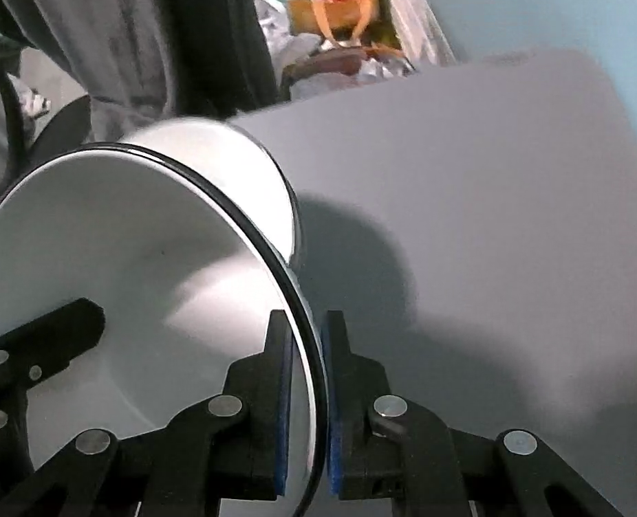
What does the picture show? Black gripper fingers are closed around the rim of a white container with a dark edge, over a grey table.
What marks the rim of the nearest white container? A dark band runs along its rim.
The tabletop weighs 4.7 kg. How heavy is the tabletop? The tabletop weighs 4.7 kg.
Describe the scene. A black gripper holds the dark-edged rim of a white, bowl-like container, with another white round item just behind it. They are over a plain grey tabletop that catches their shadows. Someone in grey clothing and a pile of mixed items, including something orange, are in the background.
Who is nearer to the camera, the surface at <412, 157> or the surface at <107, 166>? the surface at <107, 166>
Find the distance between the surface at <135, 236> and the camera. 123 mm
